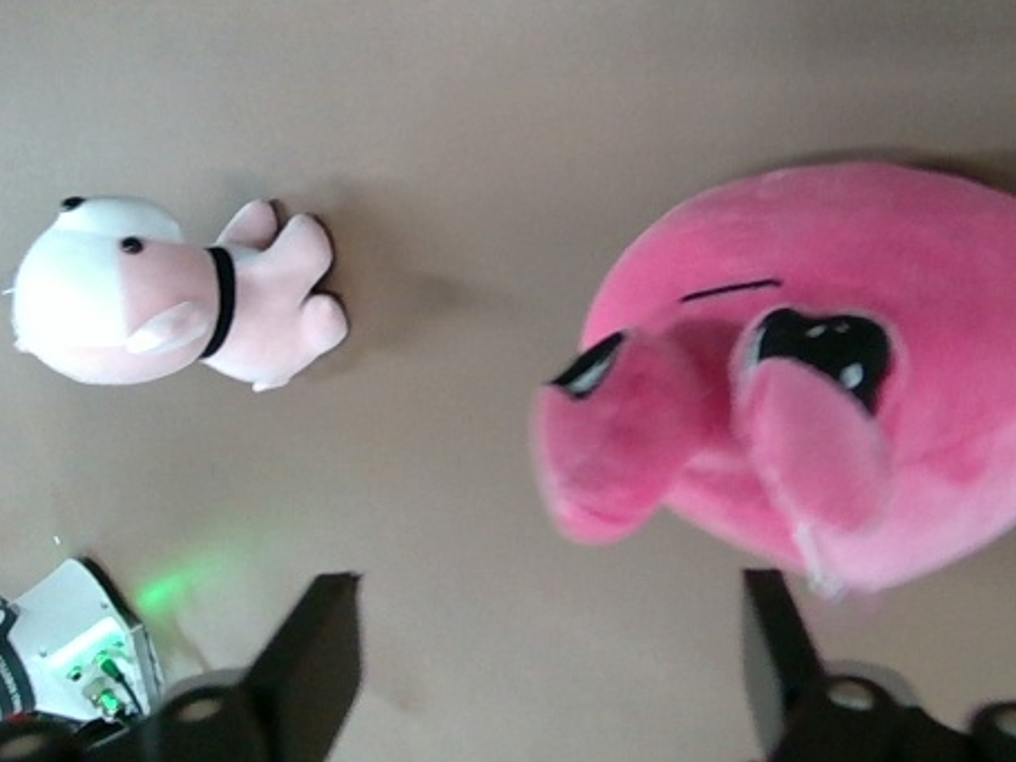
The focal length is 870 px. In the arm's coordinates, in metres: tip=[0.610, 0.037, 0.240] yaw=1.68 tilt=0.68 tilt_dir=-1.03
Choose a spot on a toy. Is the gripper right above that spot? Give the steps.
Toy: at (869, 376)
Where the gripper would land: (739, 428)
Offset right in the image ≈ 0.026 m
Offset up in the image ≈ 0.013 m
Image right, in the arm's axes = (cos(yaw), sin(yaw)) = (cos(1.68), sin(1.68)) = (-0.109, 0.994)
Image up, in the arm's axes = (-sin(yaw), cos(yaw)) = (-0.994, -0.109)
Move = offset right * image right + offset up * image up = 0.026 * (-0.109, 0.994) + 0.013 * (-0.994, -0.109) = (-0.016, 0.024) m
New position = tip + move = (0.610, 0.037) + (-0.016, 0.024) = (0.594, 0.061) m
Length of the move = sqrt((-0.016)^2 + 0.024^2) = 0.029 m
Lined up (within 0.02 m)? 0.029 >= 0.02, so no
